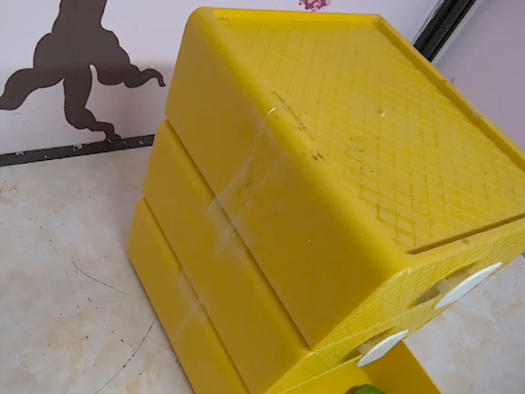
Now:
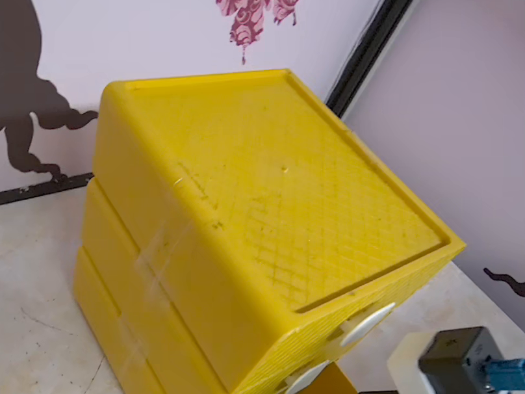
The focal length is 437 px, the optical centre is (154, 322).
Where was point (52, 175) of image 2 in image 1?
[106, 134]
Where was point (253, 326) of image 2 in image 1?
[355, 267]
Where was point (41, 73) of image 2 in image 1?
[105, 23]
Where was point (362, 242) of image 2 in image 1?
[470, 193]
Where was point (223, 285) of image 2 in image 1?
[319, 223]
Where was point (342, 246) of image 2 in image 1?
[448, 194]
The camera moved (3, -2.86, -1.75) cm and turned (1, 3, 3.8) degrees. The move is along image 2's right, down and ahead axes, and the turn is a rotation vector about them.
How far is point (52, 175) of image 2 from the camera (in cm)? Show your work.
In image 1: (106, 134)
Lens distortion: small, but non-square pixels can throw off triangulation
Depth by eye ~ 58.3 cm
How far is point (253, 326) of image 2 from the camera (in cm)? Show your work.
In image 1: (355, 267)
Lens distortion: small
Corrected for the turn = (355, 267) rotated by (-1, -3, -3.8) degrees = (324, 264)
Shift in x = 324 - 253 = 71 px
Pixels from centre = 324 - 154 = 170 px
Depth = (focal length * move right - pixels from centre * move ahead) / shift = (437 * 3 - 170 * (-1.75)) / 71 = (1311 - (-297.5)) / 71 = 1608.5 / 71 = 22.7 cm
